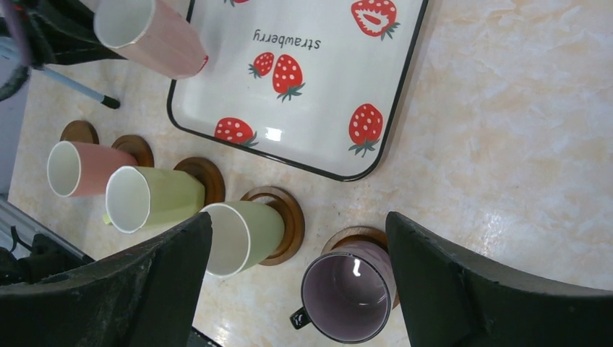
Question: Please estimate how far the strawberry tray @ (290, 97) lies ahead of the gripper tips along its pointing axis.
Answer: About 11.0 inches

Question: How far in the gripper's pointing direction does the light green cup @ (154, 195) lie beyond the fingertips?
Answer: About 5.6 inches

Question: Is the pink cup @ (82, 163) less than 27 inches away from the gripper tips or not? Yes or no?
Answer: Yes

Question: From the jaws, how far left or right is the strawberry tray?
Answer: Left by 0.7 inches

Question: Say whether the light green cup @ (154, 195) is left of the gripper. Yes or no?
Answer: Yes

